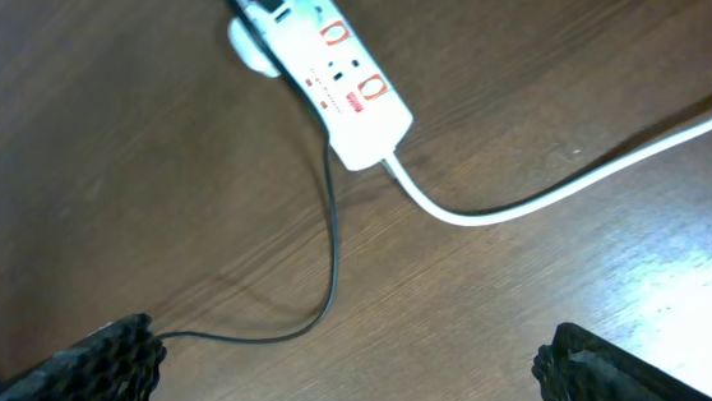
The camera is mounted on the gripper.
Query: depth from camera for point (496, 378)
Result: Approximately 34.0 cm
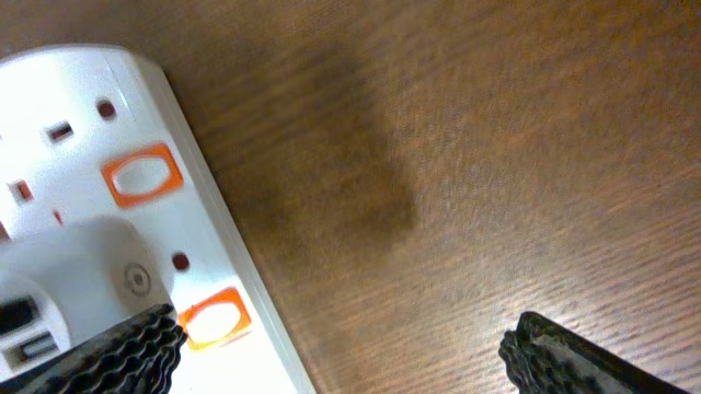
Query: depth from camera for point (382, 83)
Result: Approximately 13.4 cm
